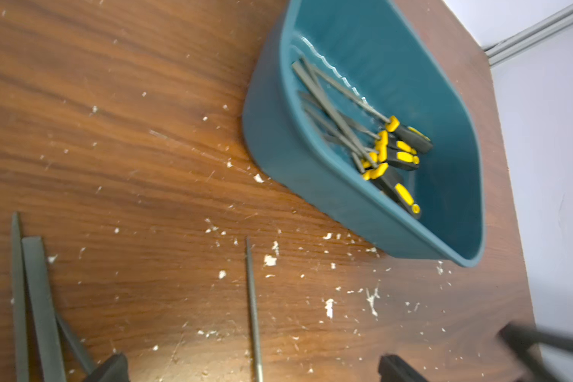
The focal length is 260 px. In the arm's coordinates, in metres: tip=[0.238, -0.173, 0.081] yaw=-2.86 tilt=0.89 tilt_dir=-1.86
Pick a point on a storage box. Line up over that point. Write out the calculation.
Storage box: pixel (279, 152)
Where the gripper would land: (187, 332)
Offset right in the image ~ 0.039 m
Offset up in the image ~ 0.100 m
Image right, in the arm's axes = (cos(yaw), sin(yaw)) = (cos(-2.86), sin(-2.86)) = (-0.961, -0.278)
Image up, in the arm's axes = (-sin(yaw), cos(yaw)) = (0.278, -0.961)
Move = offset right * image right + offset up * image up = 0.039 * (-0.961, -0.278) + 0.100 * (0.278, -0.961) = (-0.010, -0.107) m
Target = tip + move = (0.238, -0.173) + (-0.010, -0.107) = (0.228, -0.280) m
Distance to move = sqrt((-0.010)**2 + (-0.107)**2) = 0.107 m
Already lined up (within 0.02 m)? 0.107 >= 0.02, so no
